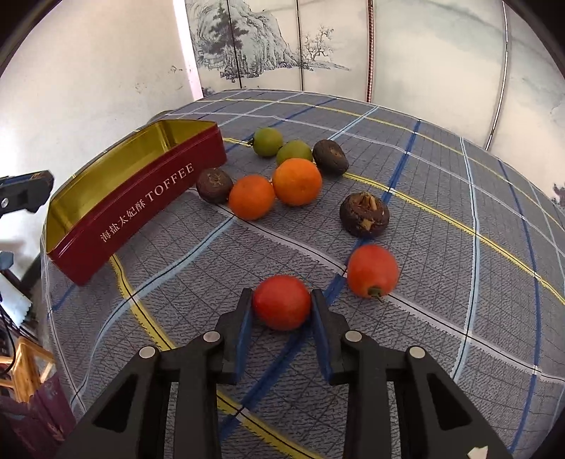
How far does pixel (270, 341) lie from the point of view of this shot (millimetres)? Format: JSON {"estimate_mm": 113}
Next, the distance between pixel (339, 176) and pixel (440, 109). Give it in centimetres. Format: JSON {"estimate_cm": 69.2}
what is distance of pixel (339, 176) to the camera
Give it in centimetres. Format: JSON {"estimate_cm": 21.1}
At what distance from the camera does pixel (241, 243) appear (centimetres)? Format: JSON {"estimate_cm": 16.3}
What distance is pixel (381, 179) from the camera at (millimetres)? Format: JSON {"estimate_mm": 204}
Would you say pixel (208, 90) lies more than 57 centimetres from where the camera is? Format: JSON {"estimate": true}
